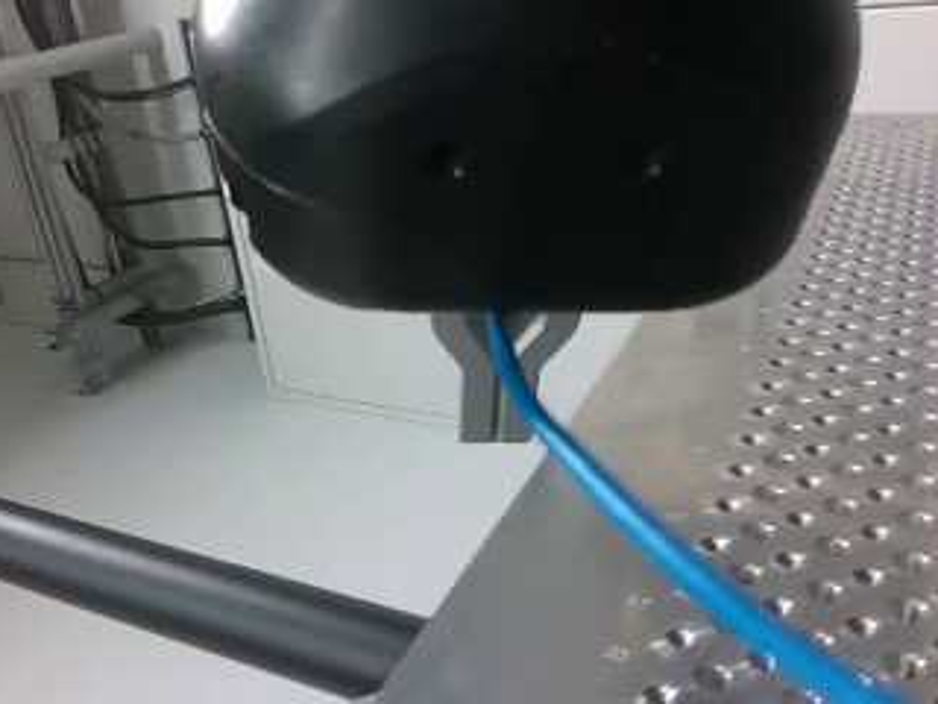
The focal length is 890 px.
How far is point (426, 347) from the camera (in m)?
1.577
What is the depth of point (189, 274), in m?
2.040
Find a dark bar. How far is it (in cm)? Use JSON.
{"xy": [309, 635], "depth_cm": 28.1}
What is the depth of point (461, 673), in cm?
22.0
